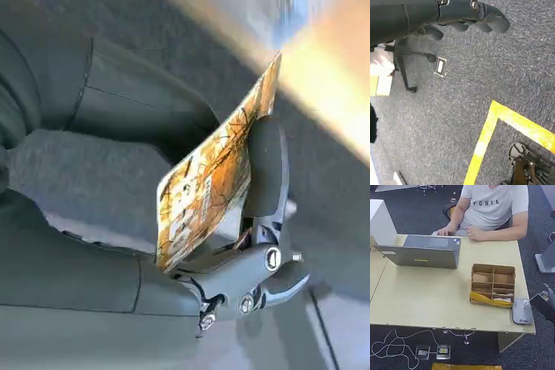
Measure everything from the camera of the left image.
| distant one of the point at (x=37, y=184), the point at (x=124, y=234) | point at (x=124, y=234) |
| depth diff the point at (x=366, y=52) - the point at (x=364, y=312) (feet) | -8 |
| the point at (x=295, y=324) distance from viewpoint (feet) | 4 |
